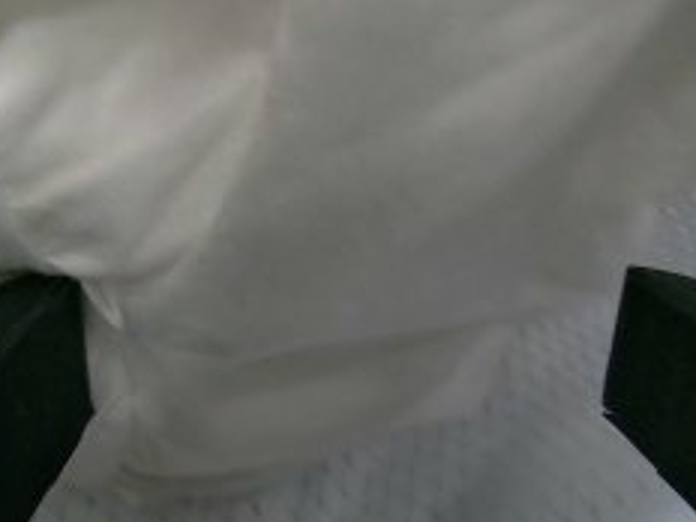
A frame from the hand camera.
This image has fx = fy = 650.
Prompt: how far away is the point at 130,172 from the camera in this shot
Response: 84 mm

Prompt: depth of the point at 367,97
Response: 88 mm

Prompt: So which is further, the point at 34,187 or the point at 121,376?
Response: The point at 121,376

